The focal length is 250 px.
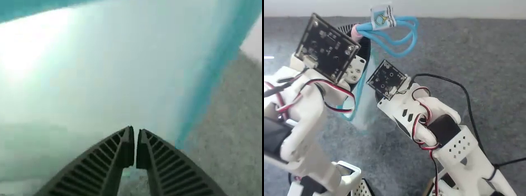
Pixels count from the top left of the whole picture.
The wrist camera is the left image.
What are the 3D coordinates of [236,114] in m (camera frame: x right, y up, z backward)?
(0.162, -0.026, -0.378)

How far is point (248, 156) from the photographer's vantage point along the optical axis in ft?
1.14

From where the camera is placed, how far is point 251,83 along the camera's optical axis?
16.47 inches

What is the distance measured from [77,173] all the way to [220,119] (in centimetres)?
31.0

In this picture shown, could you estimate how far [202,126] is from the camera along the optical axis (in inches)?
13.94

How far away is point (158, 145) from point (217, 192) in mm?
39

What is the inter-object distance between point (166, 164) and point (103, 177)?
2.6 centimetres

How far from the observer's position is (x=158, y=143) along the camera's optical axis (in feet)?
0.39

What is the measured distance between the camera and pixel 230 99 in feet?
1.28

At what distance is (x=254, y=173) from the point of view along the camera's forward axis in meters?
0.34

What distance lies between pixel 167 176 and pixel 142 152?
2.7 centimetres

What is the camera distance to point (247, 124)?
1.222ft

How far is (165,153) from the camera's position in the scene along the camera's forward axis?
4.34 inches

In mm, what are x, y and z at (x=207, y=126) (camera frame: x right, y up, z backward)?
(110, -41, -356)

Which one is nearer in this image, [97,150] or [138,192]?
[97,150]

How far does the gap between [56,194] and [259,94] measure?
404 millimetres

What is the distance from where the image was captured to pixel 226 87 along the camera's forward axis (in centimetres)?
40.2

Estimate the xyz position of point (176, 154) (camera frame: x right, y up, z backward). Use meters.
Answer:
(0.019, -0.024, -0.107)

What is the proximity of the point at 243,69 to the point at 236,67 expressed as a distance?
0.52 inches
